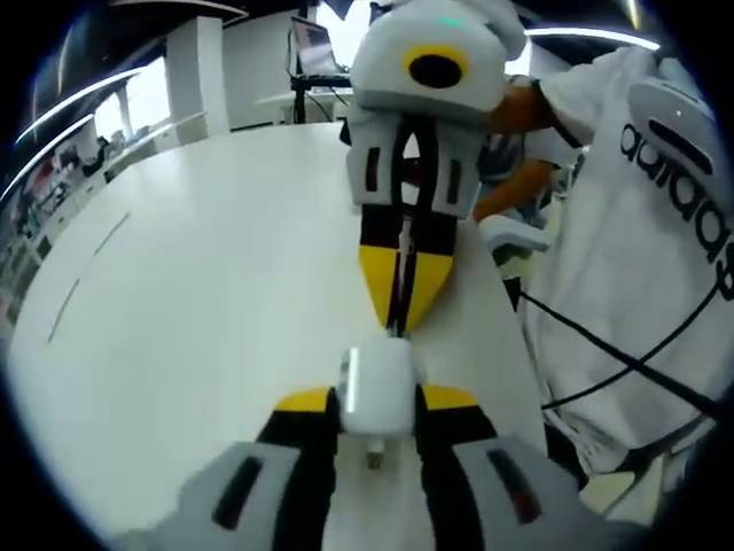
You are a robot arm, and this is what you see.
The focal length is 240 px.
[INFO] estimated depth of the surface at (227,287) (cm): 16.8
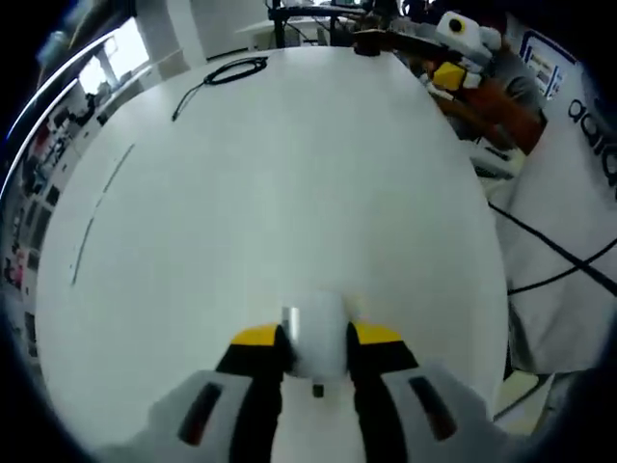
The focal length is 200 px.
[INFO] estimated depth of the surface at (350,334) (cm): 9.4
